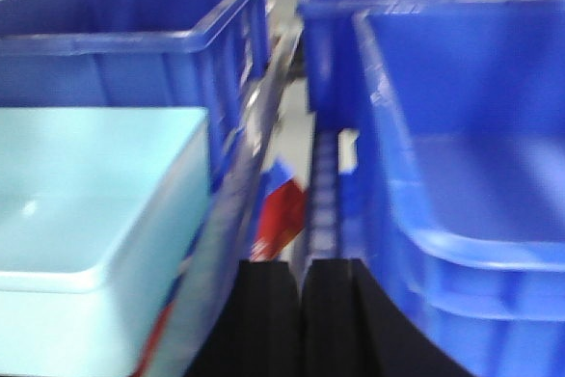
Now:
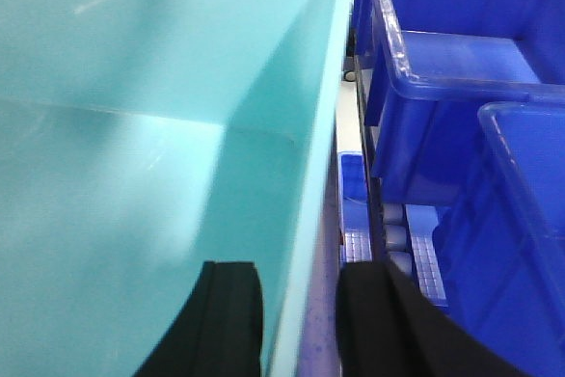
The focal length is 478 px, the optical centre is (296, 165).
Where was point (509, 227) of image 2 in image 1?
[360, 69]
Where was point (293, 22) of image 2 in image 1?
out of view
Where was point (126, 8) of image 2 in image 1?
out of view
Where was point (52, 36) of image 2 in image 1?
out of view
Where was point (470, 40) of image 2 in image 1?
hidden
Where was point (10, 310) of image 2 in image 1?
out of view
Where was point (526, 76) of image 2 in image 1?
hidden
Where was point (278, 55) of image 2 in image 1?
out of view
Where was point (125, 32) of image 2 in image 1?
out of view
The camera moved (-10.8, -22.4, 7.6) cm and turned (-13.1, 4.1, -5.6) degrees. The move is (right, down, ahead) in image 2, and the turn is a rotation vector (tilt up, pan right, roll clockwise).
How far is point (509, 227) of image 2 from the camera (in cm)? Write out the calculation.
Match in image 1: (360, 69)
Lens distortion: small
With the camera's turn undone = (360, 69) rotated by (13.1, -4.1, 5.6) degrees = (344, -45)
Parallax in y = -45 − 227 = -272 px
Pixels from centre = -45 − 165 = -210 px
Depth = (focal length × move down − pixels from centre × move ahead) / parallax = (478 × (-22.4) − (-210) × 7.6) / (-272) = (-10707.2 − (-1596)) / (-272) = -9111.2 / (-272) = 33.5 cm
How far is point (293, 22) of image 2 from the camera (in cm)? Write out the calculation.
Match in image 1: out of view, so can't triangulate
Depth by eye ≈ 24.7 cm
